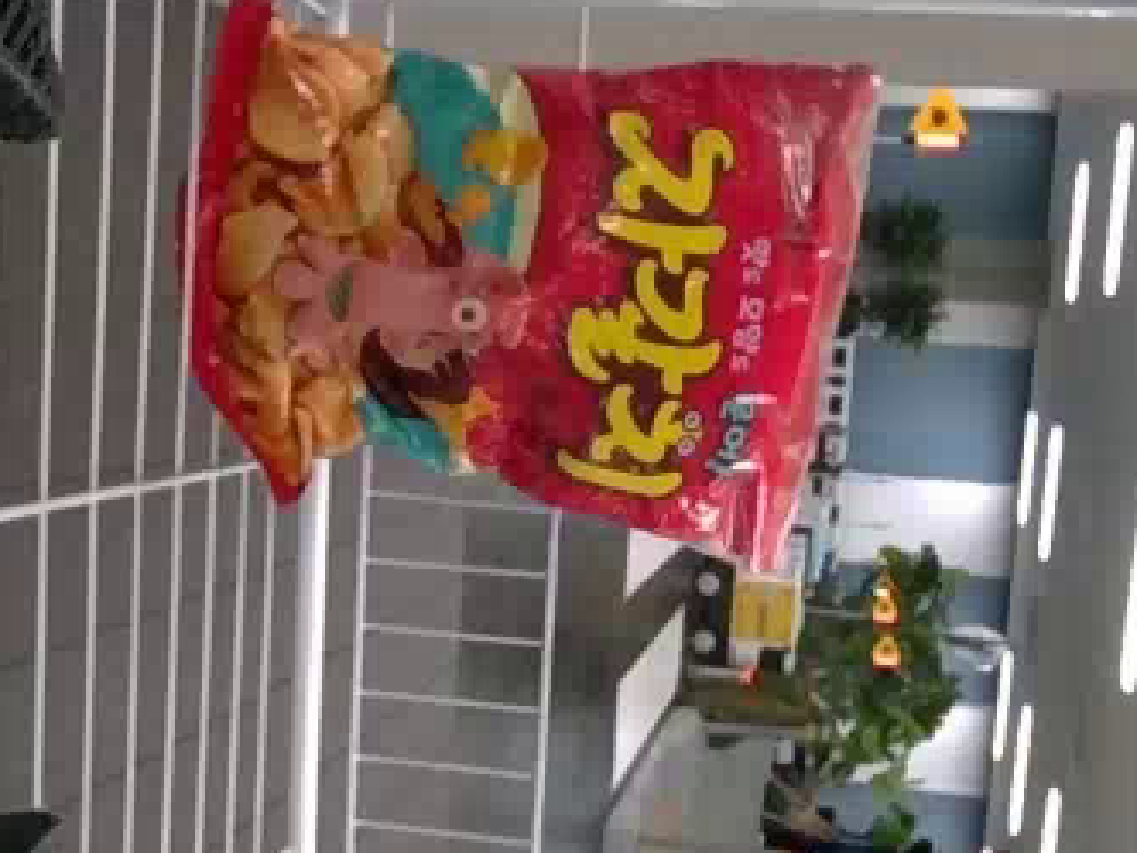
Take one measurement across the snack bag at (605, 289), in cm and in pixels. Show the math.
True span ≈ 21.0 cm
Edges: (200, 234), (835, 321)
Apparent span = sqrt((835 - 200)^2 + (321 - 234)^2) = 641 px
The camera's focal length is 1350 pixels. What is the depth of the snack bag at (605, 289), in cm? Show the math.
Depth = focal length * true span / apparent span = 1350 * 21.0 / 641 = 44.2 cm
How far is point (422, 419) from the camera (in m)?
0.44
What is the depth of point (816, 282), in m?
0.45
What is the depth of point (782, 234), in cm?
43.9
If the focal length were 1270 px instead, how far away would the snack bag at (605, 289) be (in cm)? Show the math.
Depth = focal length * true span / apparent span = 1270 * 21.0 / 641 = 41.6 cm
